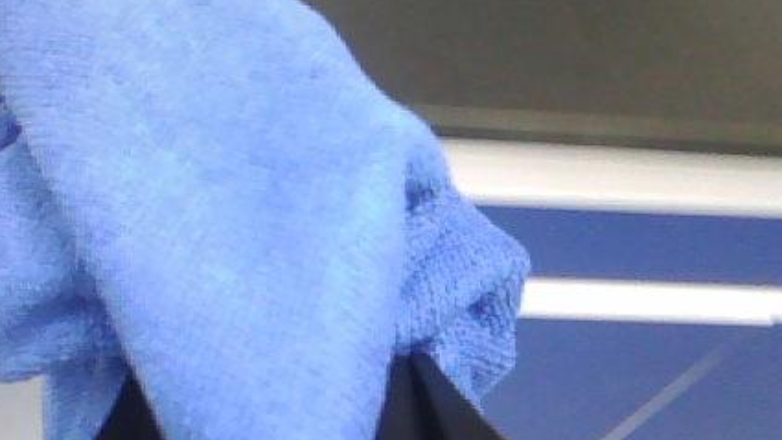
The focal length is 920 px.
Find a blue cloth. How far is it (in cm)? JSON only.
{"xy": [210, 266], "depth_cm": 10.2}
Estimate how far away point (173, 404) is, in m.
0.093
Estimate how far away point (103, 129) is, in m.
0.110
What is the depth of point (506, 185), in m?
0.535
